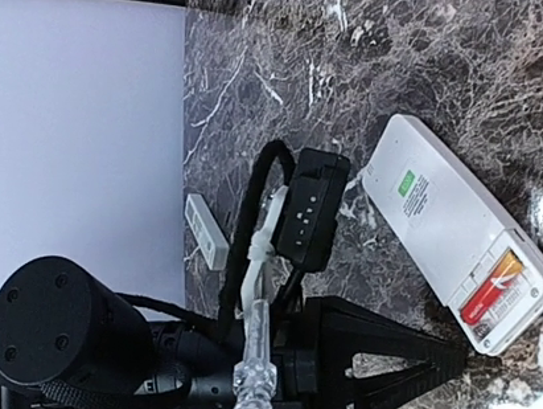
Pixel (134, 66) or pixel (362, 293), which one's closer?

Pixel (362, 293).

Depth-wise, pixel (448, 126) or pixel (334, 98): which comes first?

Pixel (448, 126).

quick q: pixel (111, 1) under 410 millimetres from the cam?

No.

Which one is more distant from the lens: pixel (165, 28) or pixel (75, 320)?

Pixel (165, 28).

